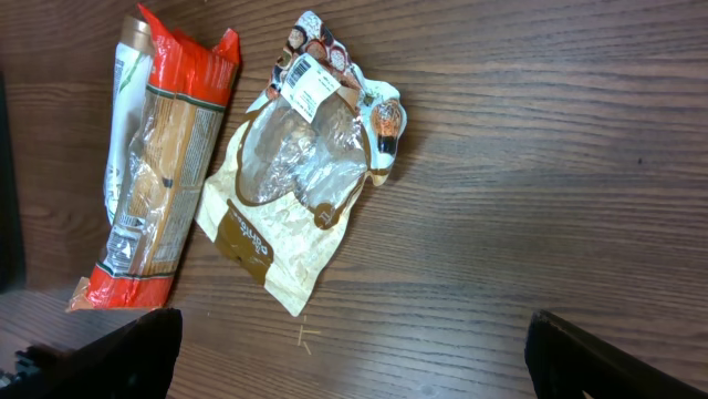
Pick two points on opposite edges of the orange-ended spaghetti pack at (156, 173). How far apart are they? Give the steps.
Physical size ≈ 26.8 cm
Opposite edges: (125, 307), (188, 37)
Size in the image = √((188 - 125)² + (307 - 37)²) = 277 px
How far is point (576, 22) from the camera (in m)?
0.234
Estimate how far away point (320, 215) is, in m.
0.290
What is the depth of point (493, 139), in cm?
25.9
